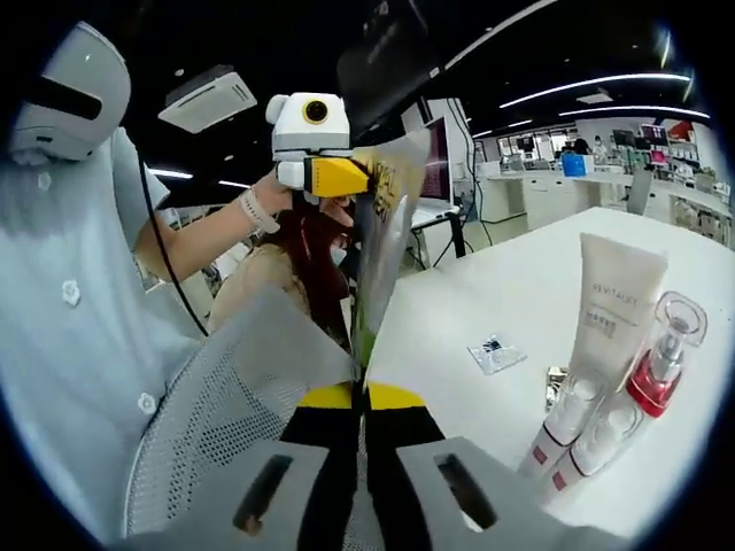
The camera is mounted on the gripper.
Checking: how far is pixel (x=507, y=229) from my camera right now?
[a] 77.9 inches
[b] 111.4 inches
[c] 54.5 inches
[b]
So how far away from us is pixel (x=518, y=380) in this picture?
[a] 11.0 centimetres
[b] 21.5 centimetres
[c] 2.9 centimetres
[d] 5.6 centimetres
[b]
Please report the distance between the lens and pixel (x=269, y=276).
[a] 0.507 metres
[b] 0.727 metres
[a]
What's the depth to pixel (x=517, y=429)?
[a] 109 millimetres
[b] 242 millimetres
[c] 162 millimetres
[c]
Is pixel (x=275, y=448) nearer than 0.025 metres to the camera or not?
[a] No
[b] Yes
[a]
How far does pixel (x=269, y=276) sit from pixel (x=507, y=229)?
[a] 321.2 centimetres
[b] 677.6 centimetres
[a]
